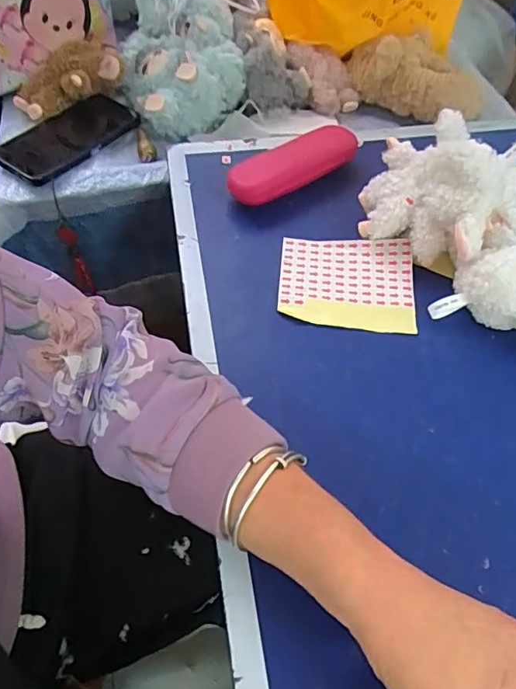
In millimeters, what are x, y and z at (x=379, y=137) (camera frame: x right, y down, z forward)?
(142, -240, 591)

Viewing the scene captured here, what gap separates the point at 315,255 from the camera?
18.83 inches

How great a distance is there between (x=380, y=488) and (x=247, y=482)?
11.7 centimetres

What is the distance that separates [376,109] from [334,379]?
410 mm

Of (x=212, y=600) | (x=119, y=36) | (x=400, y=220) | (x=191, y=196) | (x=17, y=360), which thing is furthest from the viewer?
(x=119, y=36)

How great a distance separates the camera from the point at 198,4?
58.7 cm

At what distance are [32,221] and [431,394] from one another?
457 mm

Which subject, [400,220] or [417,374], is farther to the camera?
[400,220]

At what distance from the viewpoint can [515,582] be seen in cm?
32.5

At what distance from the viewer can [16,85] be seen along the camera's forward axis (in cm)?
61.2

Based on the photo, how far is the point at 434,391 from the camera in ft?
1.324

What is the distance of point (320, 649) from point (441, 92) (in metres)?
0.594

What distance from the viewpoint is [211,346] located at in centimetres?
42.3

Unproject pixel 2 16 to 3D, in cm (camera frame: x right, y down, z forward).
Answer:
(-27.7, -35.6, 55.8)

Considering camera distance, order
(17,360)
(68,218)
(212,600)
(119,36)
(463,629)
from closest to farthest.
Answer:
(463,629) → (17,360) → (212,600) → (68,218) → (119,36)

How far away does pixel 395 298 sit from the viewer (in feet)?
1.494

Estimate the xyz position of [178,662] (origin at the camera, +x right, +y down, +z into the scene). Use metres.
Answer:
(-0.117, 0.466, 0.743)

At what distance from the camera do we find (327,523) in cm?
26.6

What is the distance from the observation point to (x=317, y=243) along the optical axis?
48.5cm

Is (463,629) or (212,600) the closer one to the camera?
(463,629)

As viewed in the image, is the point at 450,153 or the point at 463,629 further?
the point at 450,153

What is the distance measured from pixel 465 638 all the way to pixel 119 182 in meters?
0.518

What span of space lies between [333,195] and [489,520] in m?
0.331
